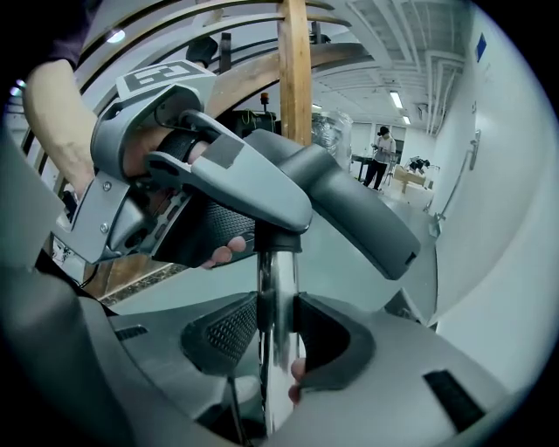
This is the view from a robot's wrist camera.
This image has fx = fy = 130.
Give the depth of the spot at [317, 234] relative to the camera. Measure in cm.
118cm.
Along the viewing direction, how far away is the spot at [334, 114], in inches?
40in.
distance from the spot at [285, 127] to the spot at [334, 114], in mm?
714mm.
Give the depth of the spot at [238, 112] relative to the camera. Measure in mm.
965mm.
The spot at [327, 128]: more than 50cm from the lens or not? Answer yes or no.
Yes.
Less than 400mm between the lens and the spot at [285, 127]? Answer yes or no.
No.
